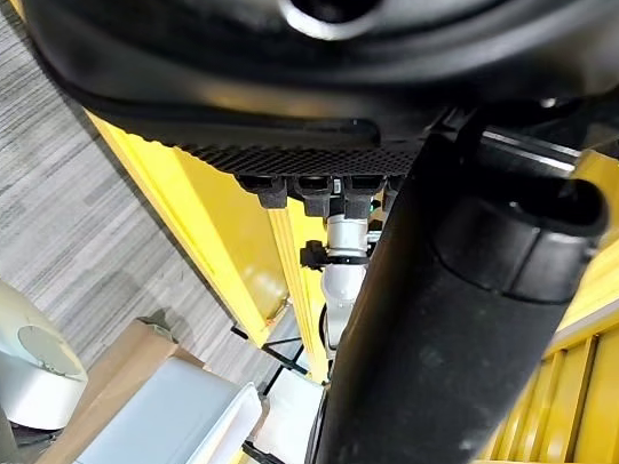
more remote of pixel (x=31, y=128) and pixel (x=423, y=246) = Pixel (x=31, y=128).
pixel (x=489, y=373) depth estimate = 0.080 metres.
pixel (x=94, y=441) vs pixel (x=568, y=132) nearer = Pixel (x=568, y=132).
pixel (x=94, y=441) to pixel (x=31, y=128) straight line = 0.825 metres.
pixel (x=459, y=252) distance to camera = 0.073 metres.
